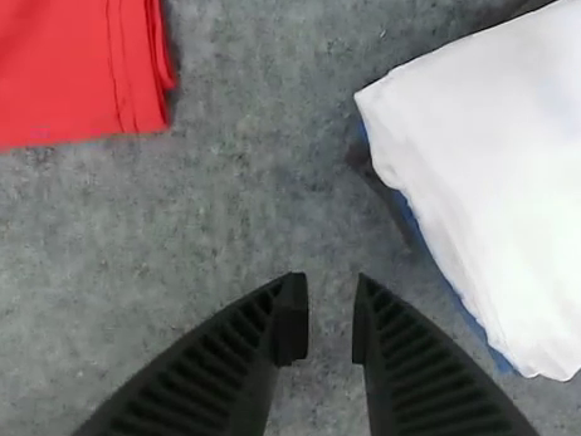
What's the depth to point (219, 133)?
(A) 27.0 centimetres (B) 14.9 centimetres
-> (A)
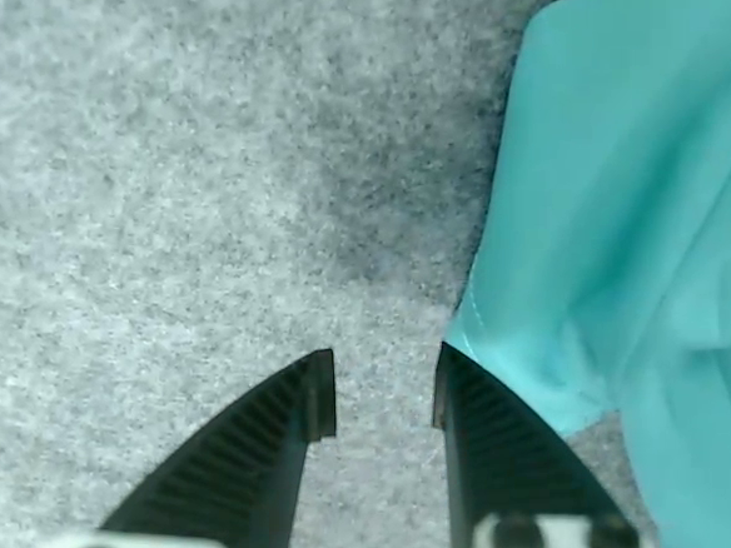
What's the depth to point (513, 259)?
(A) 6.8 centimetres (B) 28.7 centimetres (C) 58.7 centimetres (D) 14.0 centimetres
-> (D)
